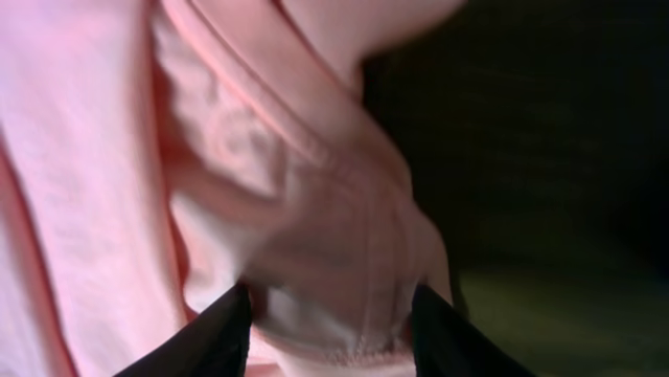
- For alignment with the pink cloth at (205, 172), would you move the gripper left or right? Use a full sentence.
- The side of the gripper that the pink cloth at (205, 172) is on is the left.
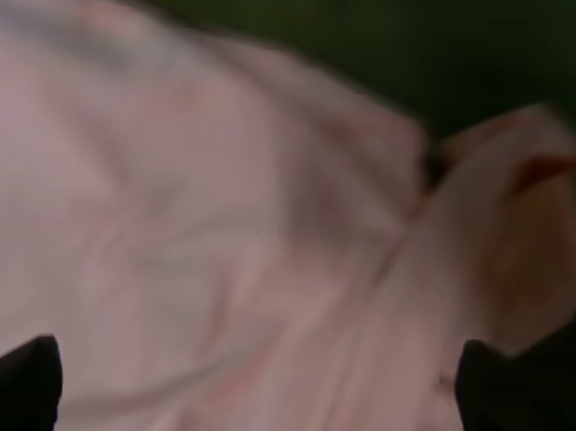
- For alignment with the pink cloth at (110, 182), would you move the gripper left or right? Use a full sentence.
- The side of the gripper that the pink cloth at (110, 182) is on is the left.
